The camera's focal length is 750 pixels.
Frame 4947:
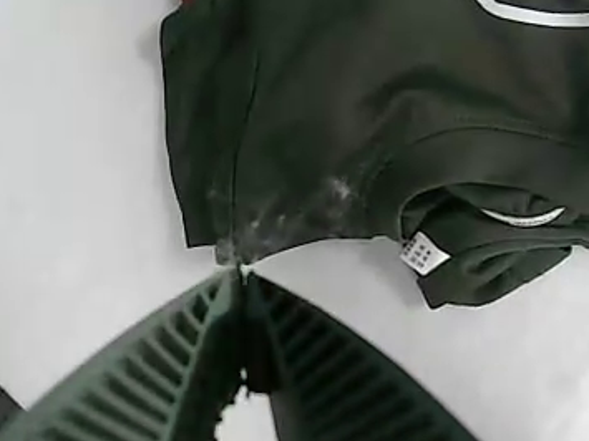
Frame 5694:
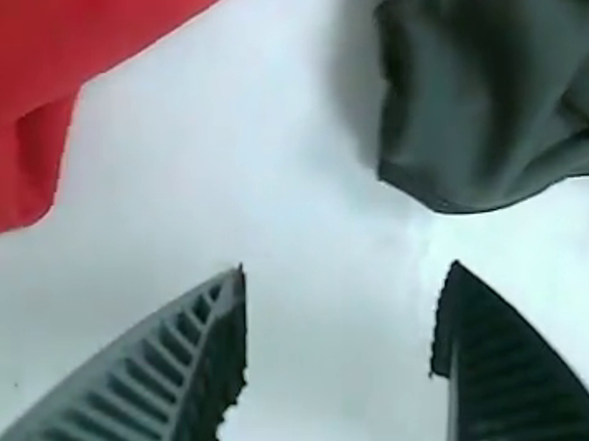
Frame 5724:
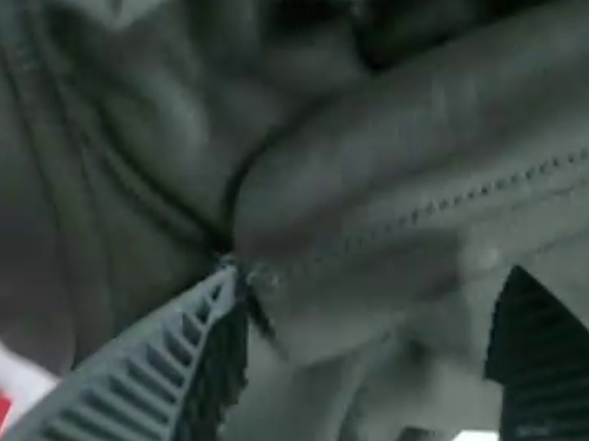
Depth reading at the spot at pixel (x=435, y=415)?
About 6.1 inches.
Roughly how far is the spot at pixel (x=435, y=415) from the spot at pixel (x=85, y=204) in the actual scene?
About 3.2 inches.
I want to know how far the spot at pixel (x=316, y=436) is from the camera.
About 5.8 inches.
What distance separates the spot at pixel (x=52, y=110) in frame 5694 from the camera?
About 8.0 inches.
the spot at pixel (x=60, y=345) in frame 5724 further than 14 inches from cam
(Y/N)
N.
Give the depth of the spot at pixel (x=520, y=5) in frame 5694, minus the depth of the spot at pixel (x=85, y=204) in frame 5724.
1.7 inches.
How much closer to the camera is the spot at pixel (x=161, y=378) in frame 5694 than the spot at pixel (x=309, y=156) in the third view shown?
0.9 inches.
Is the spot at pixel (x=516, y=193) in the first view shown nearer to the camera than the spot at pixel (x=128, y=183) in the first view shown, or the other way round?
The spot at pixel (x=516, y=193) in the first view shown.
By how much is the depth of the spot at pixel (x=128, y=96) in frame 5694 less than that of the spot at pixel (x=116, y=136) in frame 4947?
5.4 inches.
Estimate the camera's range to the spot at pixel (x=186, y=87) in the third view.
About 5.1 inches.
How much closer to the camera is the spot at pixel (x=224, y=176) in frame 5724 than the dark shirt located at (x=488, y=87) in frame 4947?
5.2 inches.
